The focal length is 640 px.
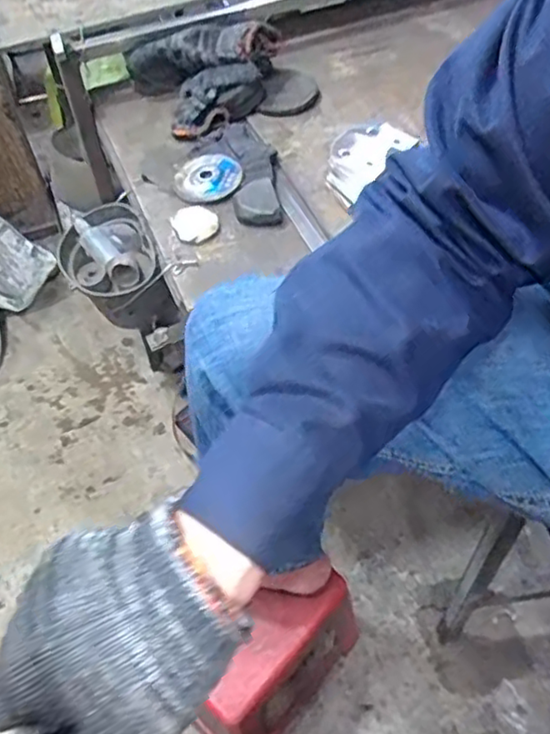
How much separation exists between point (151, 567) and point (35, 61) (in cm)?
214.1

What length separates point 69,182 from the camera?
1.017m

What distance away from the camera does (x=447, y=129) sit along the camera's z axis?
35.1 centimetres

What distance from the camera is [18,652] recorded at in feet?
0.917

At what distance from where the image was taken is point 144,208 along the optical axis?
0.757m

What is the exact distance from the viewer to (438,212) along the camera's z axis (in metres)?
0.353

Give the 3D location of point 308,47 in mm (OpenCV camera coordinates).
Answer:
(50, -473, 926)

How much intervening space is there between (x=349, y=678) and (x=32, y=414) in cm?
80.3

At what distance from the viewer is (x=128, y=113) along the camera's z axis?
2.898 ft

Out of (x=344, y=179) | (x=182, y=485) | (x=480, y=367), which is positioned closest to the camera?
(x=480, y=367)

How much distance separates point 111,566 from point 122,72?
2.609ft

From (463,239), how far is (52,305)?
4.429 feet

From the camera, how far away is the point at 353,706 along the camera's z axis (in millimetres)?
1008

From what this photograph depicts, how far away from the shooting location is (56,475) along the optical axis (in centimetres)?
125.3

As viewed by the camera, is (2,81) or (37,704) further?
(2,81)

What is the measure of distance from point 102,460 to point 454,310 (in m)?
1.032

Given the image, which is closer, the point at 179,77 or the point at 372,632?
the point at 179,77

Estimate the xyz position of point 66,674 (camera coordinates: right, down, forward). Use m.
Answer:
(-0.089, 0.130, 0.274)

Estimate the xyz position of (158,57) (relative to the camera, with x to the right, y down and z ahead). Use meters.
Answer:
(-0.156, -0.416, 0.838)

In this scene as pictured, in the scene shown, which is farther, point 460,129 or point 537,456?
point 537,456

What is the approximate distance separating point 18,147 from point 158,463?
964 millimetres

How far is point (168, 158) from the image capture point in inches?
31.89

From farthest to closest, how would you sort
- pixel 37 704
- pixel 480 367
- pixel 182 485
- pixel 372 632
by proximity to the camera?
pixel 182 485
pixel 372 632
pixel 480 367
pixel 37 704
